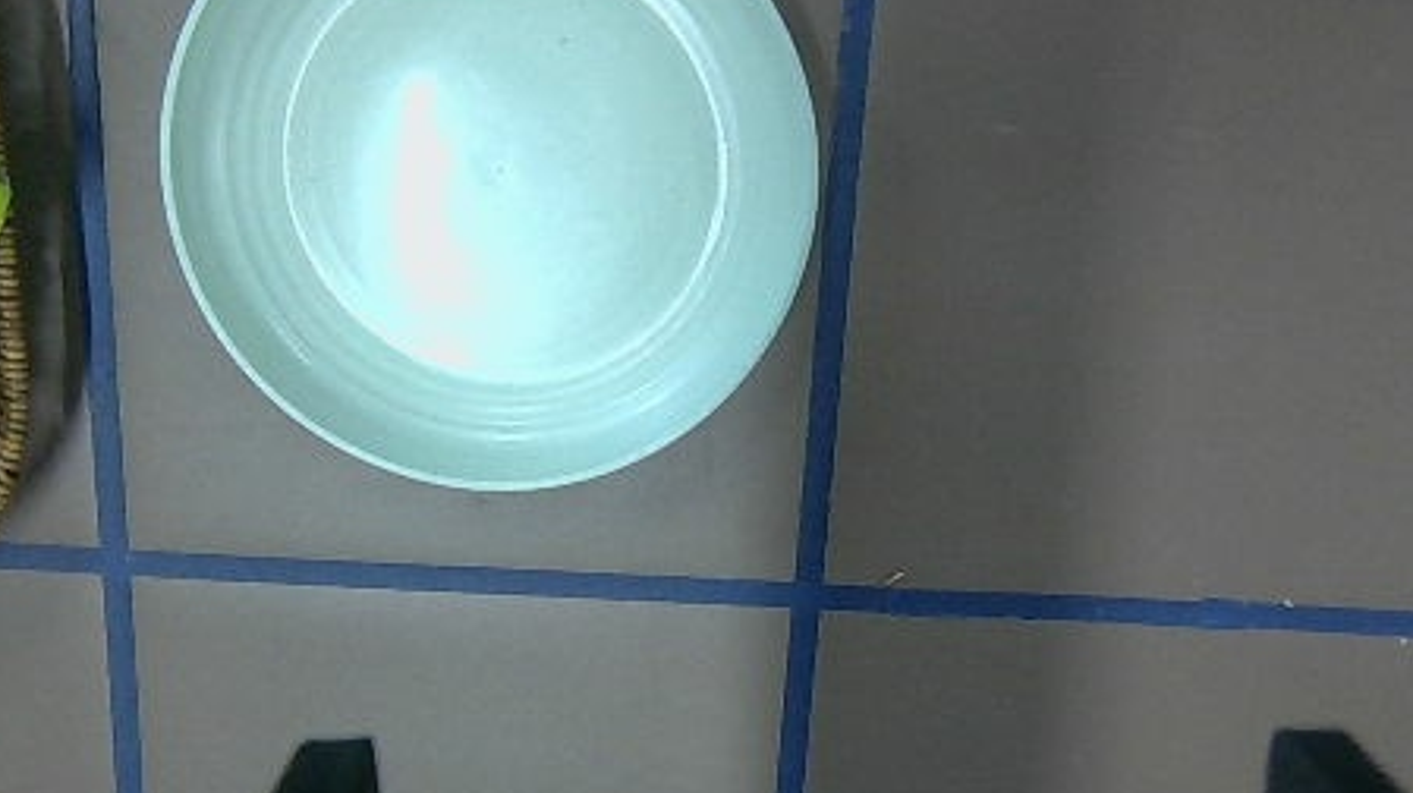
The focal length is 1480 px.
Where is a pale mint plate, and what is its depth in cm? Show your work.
Location: (489, 143)
Endpoints: (162, 160), (816, 160)
Apparent span = 816 - 162 = 654 px
True span: about 19.6 cm
Distance = focal length * true span / apparent span = 1480 * 19.6 / 654 = 44.4 cm
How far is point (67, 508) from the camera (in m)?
0.503
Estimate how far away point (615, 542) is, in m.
0.506
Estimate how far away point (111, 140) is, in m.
0.465
